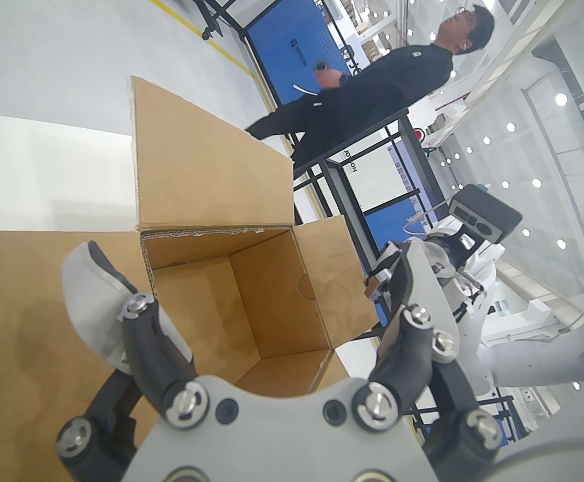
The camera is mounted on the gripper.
Which one is less deep in the scene, the point at <170, 11> or the point at <179, 202>? Tell me briefly.
The point at <179, 202> is in front.
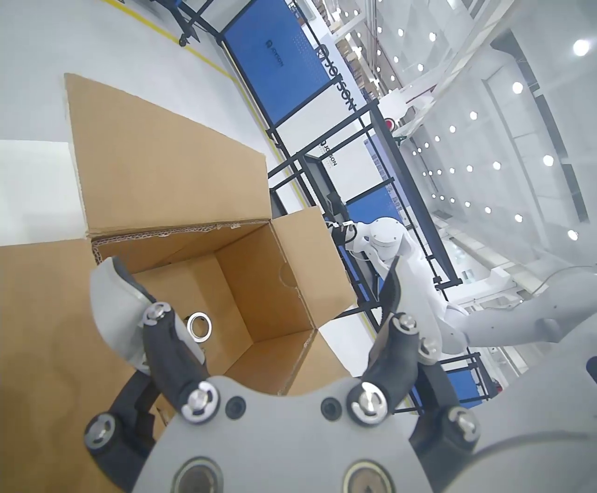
Which one is less deep in the scene, the point at <485, 208> or the point at <431, 234>? Tell me briefly.
The point at <431, 234> is in front.
